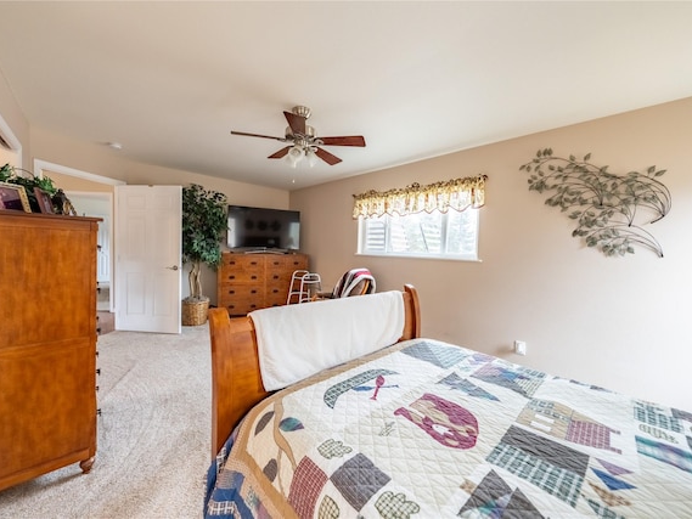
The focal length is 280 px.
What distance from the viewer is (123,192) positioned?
3547 millimetres

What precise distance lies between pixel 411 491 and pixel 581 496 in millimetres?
424

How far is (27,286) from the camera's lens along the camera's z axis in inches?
50.2

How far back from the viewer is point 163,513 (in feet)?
4.12

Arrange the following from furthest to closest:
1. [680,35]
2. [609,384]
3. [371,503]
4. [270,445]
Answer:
[609,384] → [680,35] → [270,445] → [371,503]

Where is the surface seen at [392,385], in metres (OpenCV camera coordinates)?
(0.20, 0.56, 1.24)

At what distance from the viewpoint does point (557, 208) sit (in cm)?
243

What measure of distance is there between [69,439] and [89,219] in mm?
1133

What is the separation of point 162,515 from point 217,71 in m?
2.39

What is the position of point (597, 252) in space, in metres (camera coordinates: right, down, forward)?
(2.00, -0.06, 2.26)

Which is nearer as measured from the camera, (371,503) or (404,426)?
(371,503)

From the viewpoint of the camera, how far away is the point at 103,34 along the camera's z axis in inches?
58.6

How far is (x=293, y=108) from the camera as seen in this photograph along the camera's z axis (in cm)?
215

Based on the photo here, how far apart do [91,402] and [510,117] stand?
11.2 ft

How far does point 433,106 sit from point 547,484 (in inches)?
88.9

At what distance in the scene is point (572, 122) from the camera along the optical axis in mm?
2334

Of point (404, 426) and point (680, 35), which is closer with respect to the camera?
point (404, 426)

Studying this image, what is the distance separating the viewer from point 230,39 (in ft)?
4.91

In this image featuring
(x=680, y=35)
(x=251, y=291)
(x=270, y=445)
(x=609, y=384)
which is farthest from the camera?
(x=251, y=291)

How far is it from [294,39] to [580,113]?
7.25 feet

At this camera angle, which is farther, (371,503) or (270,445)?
(270,445)

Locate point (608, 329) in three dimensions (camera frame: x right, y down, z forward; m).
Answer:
(2.06, 0.55, 2.23)

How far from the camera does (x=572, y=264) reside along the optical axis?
2.38m
